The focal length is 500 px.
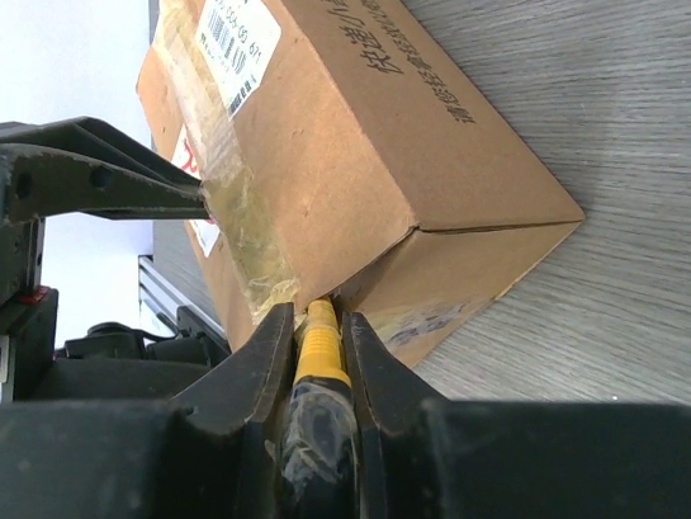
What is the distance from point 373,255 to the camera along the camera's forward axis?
14.4 cm

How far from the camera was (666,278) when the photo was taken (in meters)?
0.175

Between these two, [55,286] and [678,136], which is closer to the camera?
[678,136]

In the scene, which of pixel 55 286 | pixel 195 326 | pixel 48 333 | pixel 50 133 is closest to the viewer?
pixel 50 133

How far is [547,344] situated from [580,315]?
0.067 feet

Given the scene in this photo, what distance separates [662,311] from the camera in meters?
0.176

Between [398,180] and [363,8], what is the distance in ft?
0.419

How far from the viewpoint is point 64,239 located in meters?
0.699

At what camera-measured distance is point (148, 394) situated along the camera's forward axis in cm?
22.4

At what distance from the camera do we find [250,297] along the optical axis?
198 millimetres

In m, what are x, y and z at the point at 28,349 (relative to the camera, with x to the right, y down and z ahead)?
(-0.129, 0.037, 0.195)

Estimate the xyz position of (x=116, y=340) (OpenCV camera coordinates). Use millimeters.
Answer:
(-214, 76, 452)

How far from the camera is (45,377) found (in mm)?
217

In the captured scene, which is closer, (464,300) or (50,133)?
(50,133)

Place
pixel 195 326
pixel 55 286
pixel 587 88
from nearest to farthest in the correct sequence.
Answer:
pixel 587 88
pixel 195 326
pixel 55 286

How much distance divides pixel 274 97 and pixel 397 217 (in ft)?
0.266

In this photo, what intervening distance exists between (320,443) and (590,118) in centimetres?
17.2

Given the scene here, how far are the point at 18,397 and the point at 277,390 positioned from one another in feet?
0.535

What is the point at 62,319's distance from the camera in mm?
727

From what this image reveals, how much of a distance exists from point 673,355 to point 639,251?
38 millimetres

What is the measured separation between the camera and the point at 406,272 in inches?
6.00

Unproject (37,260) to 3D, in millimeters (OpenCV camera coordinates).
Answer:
(-132, 1, 207)

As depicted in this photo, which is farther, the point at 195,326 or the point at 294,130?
the point at 195,326
